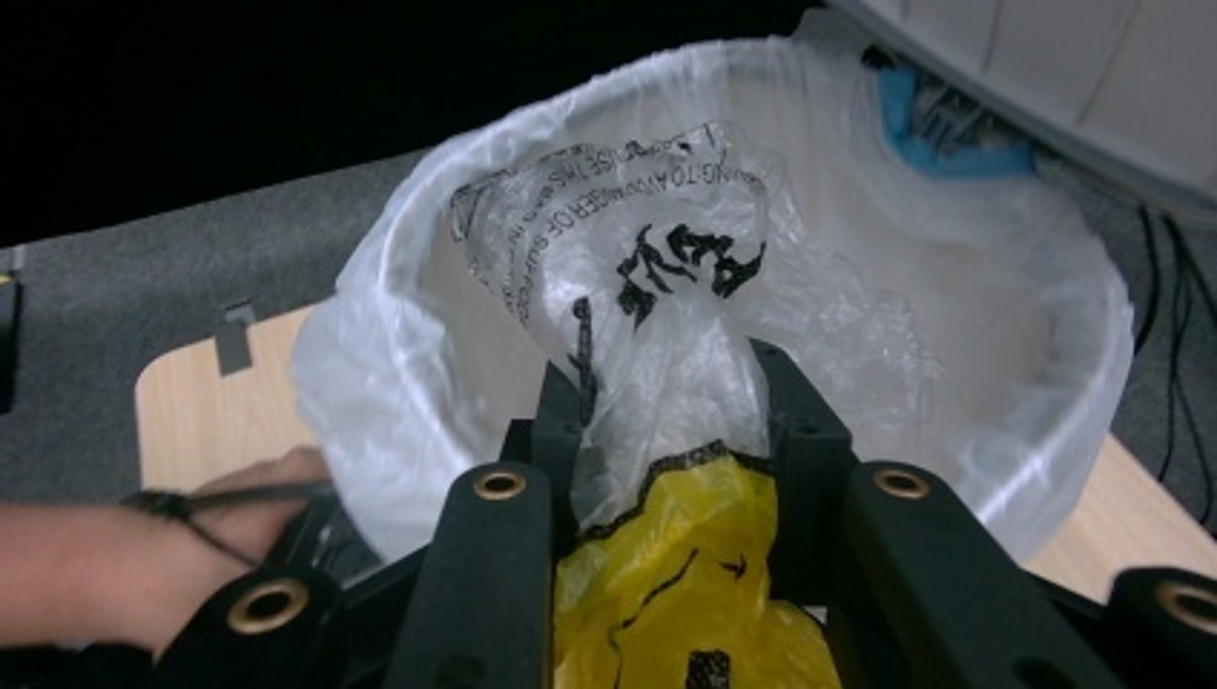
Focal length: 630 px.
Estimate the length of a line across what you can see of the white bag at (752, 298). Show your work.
Physical size ≈ 23.4 cm
Endpoints: (331, 298), (1126, 298)
Size in the image = 1126 - 331 = 795 px
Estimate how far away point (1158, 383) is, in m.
1.181
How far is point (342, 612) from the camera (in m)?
0.064
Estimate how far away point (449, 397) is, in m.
0.164
